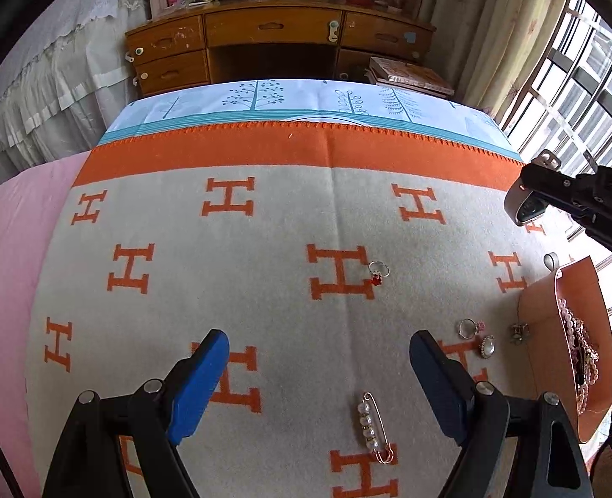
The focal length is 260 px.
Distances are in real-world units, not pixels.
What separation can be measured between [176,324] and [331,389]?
116 millimetres

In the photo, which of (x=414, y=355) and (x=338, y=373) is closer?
(x=414, y=355)

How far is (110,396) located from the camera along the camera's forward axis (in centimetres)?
13.1

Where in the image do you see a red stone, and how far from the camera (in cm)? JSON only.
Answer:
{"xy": [378, 272], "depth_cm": 19.0}

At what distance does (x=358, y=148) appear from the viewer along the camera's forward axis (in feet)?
0.850

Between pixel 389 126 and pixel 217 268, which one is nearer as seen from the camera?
pixel 217 268

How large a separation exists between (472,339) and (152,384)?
0.687ft

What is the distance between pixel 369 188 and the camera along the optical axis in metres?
0.231

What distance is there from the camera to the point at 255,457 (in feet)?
0.406

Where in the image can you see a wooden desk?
(275, 40)

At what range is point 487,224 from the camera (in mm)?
223

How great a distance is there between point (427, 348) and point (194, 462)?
0.162 meters

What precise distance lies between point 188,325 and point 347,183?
0.587 ft

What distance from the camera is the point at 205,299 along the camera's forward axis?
174 mm

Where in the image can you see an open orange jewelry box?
(541, 316)

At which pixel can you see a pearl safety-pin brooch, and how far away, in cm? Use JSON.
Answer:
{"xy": [375, 426], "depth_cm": 13.6}

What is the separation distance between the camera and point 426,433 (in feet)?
0.433

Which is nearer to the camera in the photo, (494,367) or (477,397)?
(477,397)

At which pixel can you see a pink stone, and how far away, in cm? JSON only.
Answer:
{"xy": [467, 328], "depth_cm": 17.0}

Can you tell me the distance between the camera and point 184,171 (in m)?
0.234

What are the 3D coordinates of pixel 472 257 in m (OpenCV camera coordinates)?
(0.151, 0.006, 0.202)

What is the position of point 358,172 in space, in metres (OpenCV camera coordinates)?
(0.050, -0.074, 0.241)

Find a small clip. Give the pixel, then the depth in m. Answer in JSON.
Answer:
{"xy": [519, 332], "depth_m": 0.161}
